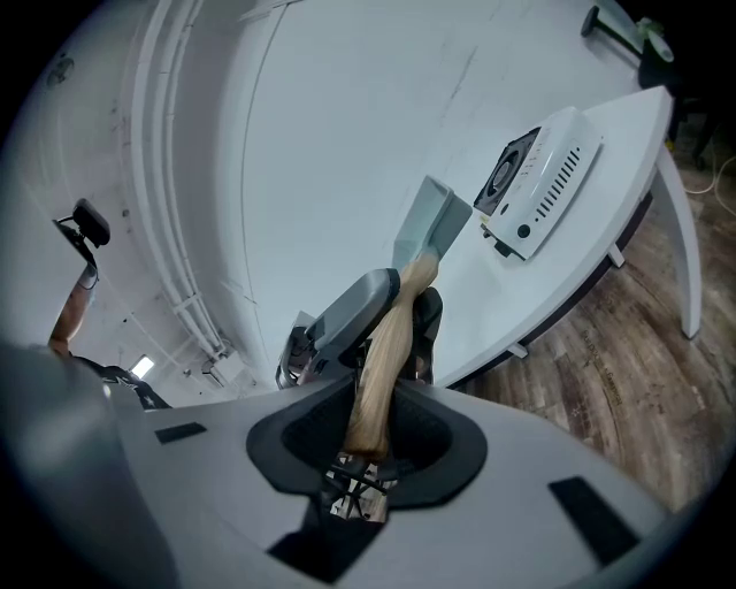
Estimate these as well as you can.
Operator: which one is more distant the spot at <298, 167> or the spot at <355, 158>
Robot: Of the spot at <298, 167> and the spot at <355, 158>, the more distant from the viewpoint is the spot at <298, 167>.
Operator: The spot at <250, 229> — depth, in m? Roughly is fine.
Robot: The spot at <250, 229> lies at roughly 1.11 m from the camera.
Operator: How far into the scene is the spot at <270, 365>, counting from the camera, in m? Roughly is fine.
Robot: From where the picture was taken, the spot at <270, 365> is about 2.09 m away.
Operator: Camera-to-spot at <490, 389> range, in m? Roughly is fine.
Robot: In camera coordinates, the spot at <490, 389> has a depth of 1.04 m.
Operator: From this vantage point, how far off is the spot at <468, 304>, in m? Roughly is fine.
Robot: The camera is separated from the spot at <468, 304> by 0.42 m.
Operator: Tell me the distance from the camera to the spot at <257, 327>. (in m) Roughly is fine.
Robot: Relative to the camera, the spot at <257, 327> sits at a depth of 1.68 m.
